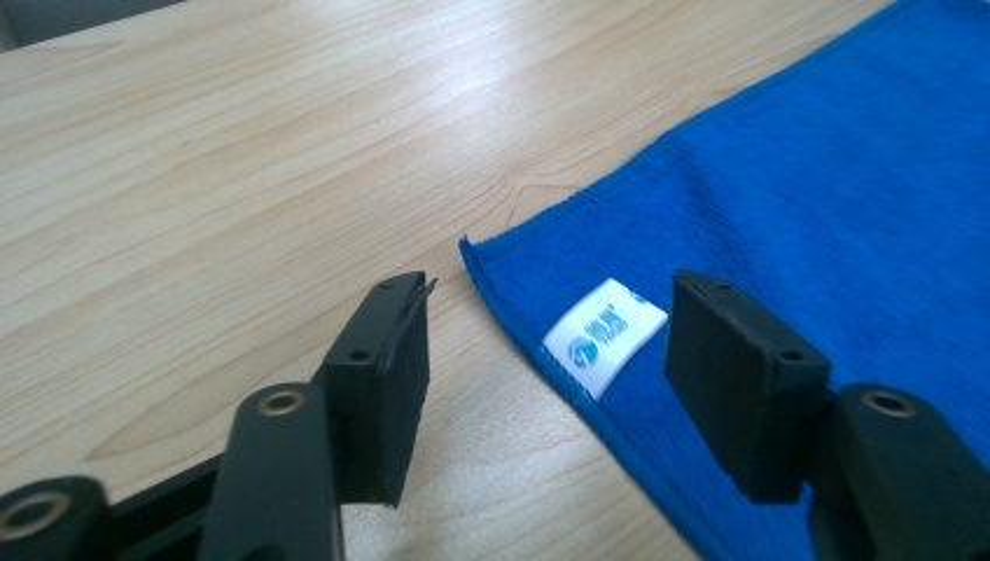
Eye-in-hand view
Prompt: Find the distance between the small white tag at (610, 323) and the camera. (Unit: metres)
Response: 0.147m

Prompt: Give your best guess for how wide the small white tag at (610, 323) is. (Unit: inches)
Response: 0.9in

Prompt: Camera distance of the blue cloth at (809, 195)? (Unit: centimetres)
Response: 17.6cm

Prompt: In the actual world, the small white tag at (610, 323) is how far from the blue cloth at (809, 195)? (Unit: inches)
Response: 3.6in

